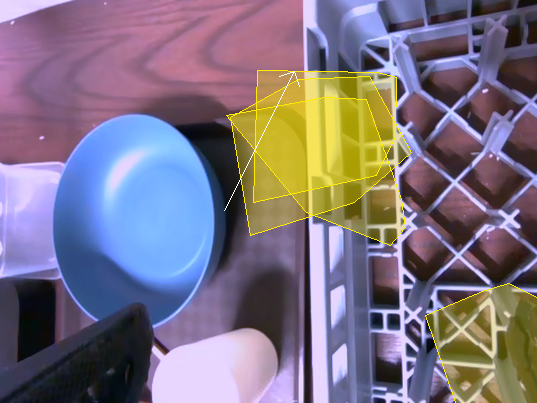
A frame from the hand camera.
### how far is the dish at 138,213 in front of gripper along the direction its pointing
0.278 m

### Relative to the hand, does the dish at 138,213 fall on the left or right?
Left

